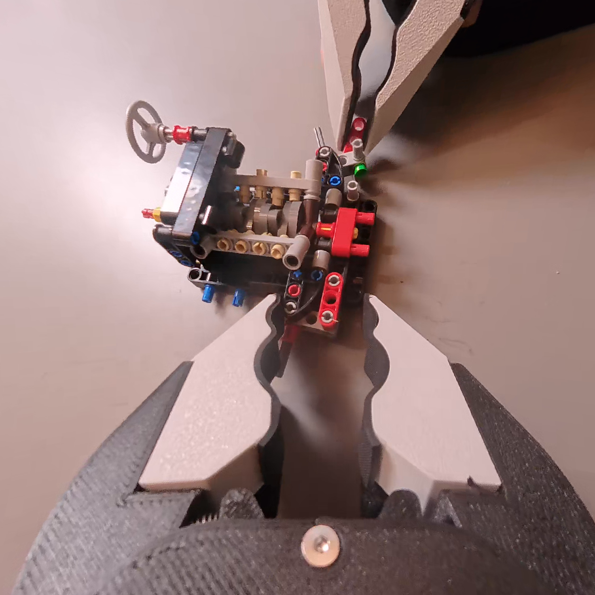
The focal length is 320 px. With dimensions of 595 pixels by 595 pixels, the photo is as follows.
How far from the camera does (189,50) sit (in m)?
0.25

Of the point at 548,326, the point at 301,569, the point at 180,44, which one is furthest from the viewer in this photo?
the point at 180,44

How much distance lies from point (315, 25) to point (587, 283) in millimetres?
237

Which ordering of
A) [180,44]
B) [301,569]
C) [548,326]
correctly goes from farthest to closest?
[180,44], [548,326], [301,569]

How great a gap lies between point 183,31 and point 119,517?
0.31m

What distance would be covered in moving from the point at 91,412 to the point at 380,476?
0.490 ft

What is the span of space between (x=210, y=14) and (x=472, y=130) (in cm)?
21.1

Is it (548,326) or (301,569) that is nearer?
(301,569)

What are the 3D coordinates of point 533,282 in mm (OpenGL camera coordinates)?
(113, 6, -143)

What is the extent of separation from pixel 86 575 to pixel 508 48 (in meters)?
0.29

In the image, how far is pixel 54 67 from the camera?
26.9cm

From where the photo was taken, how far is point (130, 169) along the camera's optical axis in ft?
0.71

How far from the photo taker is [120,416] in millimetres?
155

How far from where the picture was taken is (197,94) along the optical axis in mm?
232

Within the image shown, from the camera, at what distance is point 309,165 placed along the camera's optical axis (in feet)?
0.47

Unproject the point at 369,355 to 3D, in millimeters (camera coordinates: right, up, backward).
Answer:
(25, -21, -104)

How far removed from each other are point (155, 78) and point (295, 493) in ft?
0.91

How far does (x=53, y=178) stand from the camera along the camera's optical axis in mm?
225

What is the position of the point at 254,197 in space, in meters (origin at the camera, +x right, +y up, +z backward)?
(-0.018, 0.045, -0.156)

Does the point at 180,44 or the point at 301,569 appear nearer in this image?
the point at 301,569

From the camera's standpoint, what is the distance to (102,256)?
0.19 m

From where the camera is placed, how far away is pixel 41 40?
28.4cm
